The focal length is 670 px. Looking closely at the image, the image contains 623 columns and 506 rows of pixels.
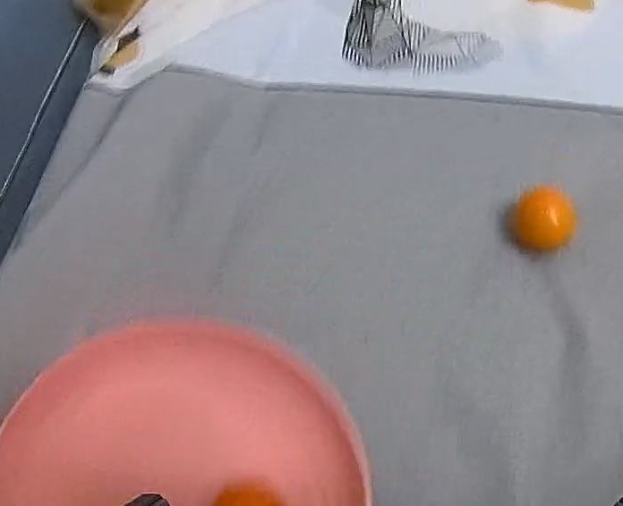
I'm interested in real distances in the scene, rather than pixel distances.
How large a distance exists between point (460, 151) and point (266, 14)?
0.737ft

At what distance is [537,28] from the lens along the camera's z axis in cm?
51.3

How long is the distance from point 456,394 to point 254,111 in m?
0.258

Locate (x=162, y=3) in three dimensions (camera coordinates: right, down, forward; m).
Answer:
(-0.141, -0.232, 0.578)

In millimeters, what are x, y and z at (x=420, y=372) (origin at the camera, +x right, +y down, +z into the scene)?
(57, 63, 345)

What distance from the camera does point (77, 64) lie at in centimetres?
52.4

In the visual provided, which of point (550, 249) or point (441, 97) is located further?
point (441, 97)

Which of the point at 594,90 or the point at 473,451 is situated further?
the point at 594,90

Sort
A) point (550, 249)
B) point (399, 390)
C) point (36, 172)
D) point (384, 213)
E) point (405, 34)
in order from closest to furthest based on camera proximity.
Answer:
1. point (399, 390)
2. point (550, 249)
3. point (384, 213)
4. point (36, 172)
5. point (405, 34)

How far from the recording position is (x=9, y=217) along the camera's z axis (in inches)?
16.60

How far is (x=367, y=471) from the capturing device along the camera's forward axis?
0.287 meters

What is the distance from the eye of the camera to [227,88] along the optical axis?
0.496 m

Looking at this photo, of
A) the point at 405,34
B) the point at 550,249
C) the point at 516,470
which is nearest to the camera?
the point at 516,470

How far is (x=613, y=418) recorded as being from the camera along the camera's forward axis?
1.027ft

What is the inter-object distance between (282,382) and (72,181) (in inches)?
8.67

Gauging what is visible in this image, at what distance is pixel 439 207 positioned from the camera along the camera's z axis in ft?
1.355

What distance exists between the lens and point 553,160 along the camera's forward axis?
1.408 ft

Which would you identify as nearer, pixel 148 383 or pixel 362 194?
pixel 148 383

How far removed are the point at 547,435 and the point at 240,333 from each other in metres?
0.165

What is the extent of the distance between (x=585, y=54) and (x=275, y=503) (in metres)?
0.421

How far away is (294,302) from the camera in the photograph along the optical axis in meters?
0.380

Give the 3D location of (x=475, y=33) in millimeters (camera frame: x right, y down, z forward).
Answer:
(129, -183, 516)

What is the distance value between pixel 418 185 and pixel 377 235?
0.049 meters
